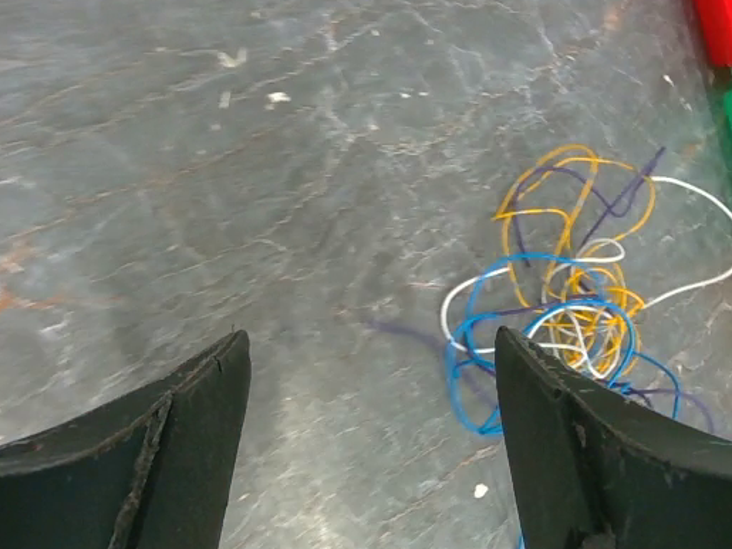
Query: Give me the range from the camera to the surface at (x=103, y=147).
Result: ~21.3cm
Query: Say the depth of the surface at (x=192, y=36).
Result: ~23.3cm
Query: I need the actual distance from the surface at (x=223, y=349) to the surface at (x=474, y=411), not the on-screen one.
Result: ~16.3cm
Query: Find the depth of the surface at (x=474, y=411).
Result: ~26.6cm
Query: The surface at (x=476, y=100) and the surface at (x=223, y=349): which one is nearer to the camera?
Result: the surface at (x=223, y=349)
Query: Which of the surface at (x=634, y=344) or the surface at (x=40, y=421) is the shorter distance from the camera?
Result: the surface at (x=40, y=421)
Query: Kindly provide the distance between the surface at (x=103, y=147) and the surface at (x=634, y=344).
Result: ~28.6cm
